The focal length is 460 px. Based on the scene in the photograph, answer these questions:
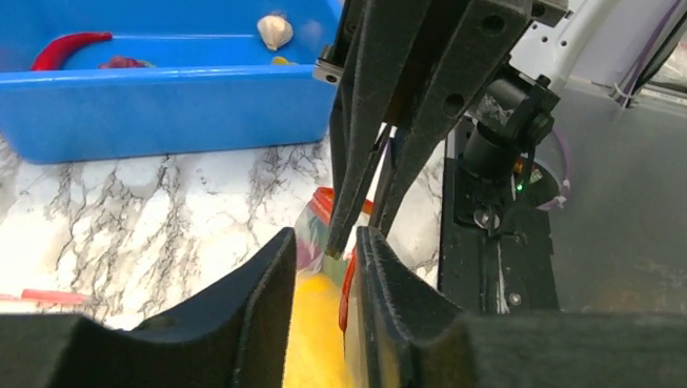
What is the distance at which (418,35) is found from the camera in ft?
0.540

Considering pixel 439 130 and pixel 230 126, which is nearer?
pixel 439 130

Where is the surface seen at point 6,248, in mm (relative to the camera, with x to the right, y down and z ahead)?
(-297, 48, 403)

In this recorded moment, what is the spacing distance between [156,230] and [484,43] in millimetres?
376

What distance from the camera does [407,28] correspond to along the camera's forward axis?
0.157 meters

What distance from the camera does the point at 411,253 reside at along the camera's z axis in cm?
47.2

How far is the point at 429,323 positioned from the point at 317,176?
455 millimetres

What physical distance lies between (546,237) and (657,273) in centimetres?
12.8

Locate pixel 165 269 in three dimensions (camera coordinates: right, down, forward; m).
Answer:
(-0.161, 0.068, 0.415)

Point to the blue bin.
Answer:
(129,111)

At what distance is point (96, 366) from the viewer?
3.8cm

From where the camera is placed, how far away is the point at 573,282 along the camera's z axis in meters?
0.478

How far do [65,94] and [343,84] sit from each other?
309 mm

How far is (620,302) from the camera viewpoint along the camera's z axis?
18.53 inches

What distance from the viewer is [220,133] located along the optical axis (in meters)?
0.493

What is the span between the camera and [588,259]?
19.83 inches

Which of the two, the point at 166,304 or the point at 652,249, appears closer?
the point at 166,304

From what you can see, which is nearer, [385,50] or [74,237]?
[385,50]
